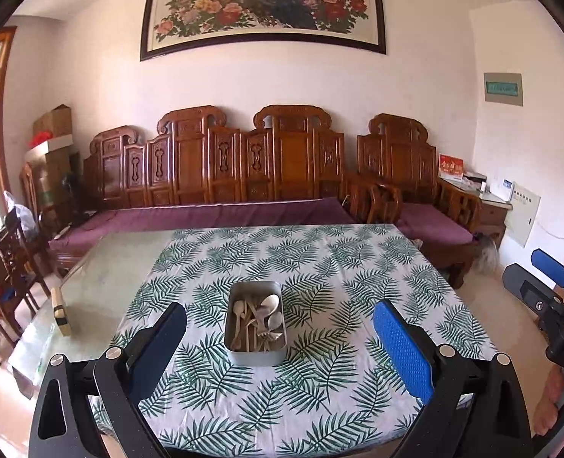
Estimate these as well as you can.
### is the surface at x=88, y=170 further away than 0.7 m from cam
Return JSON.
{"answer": true}

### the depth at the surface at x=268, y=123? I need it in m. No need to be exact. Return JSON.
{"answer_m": 1.5}

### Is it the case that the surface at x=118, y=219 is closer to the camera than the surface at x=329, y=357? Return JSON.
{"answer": false}

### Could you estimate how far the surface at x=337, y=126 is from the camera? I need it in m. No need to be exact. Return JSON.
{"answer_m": 1.5}

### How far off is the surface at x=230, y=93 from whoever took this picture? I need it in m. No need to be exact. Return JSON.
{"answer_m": 1.4}

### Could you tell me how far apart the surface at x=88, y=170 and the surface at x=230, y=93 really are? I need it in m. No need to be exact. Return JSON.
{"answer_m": 1.3}

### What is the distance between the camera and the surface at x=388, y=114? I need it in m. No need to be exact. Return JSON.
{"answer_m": 1.4}

